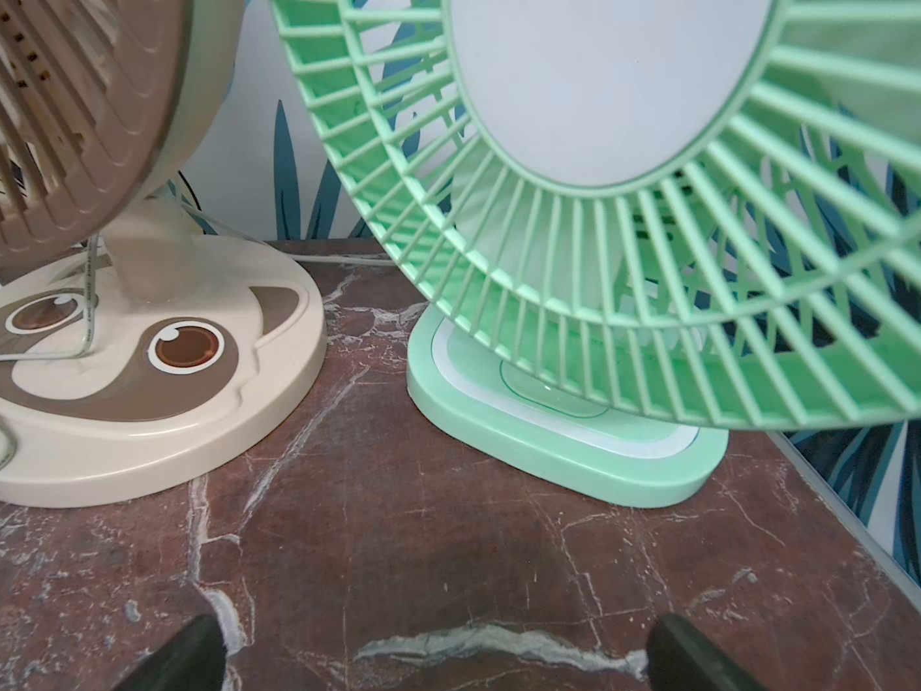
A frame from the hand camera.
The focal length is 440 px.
- What left-right and up-down translation of the end effector aligns it with the beige desk fan located at x=13, y=123, leaving depth alone in mm? Reply in plain English.
- 134 millimeters left and 96 millimeters up, then it's aligned.
- How does the arm need to move the fingertips, in the gripper frame, to reach the green fan located at x=722, y=216 in mm? Reply in plain English.
- The move is 57 millimeters right, 77 millimeters up and 31 millimeters forward.
- What depth does the camera see the beige desk fan located at x=13, y=123 at in mm? Reply in plain English.
- Around 137 millimeters.
